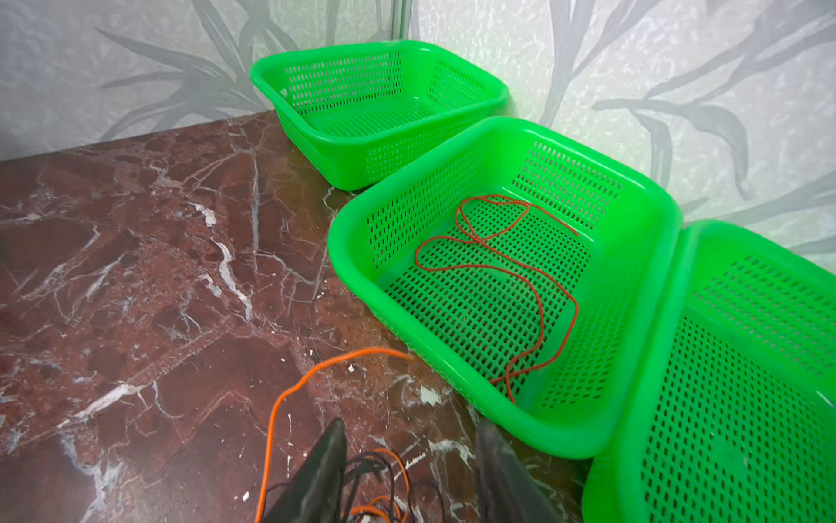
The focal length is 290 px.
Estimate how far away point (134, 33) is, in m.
0.44
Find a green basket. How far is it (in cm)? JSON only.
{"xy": [466, 318], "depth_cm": 32.9}
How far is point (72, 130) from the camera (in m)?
0.46
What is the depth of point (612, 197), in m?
0.40
